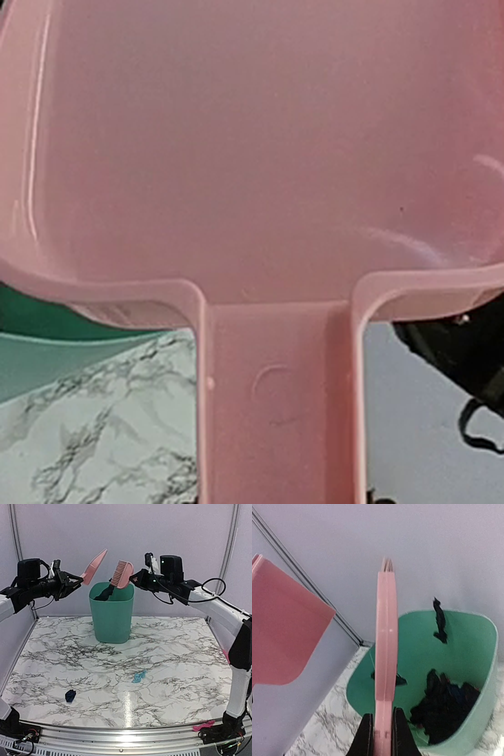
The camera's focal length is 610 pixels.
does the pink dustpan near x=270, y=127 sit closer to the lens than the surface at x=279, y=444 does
no

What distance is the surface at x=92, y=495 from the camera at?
The camera is 517 millimeters from the surface at x=92, y=495.

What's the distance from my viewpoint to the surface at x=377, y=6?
About 153 millimeters from the camera.

